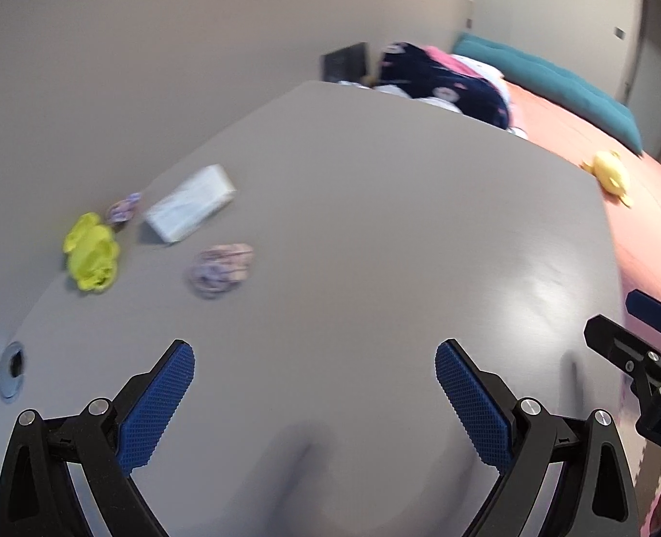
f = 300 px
Of the spot at pixel column 123, row 150 and the spot at pixel column 251, row 134, the shallower in depth is the spot at pixel column 123, row 150.
Of the spot at pixel column 165, row 378 and the spot at pixel column 156, row 341, the shallower in depth is the spot at pixel column 165, row 378.
Of the spot at pixel column 326, row 210 and the spot at pixel column 252, row 423, the shallower in depth is the spot at pixel column 252, row 423.
From the viewpoint of this photo, the spot at pixel column 203, row 491 is 12.1 cm away.
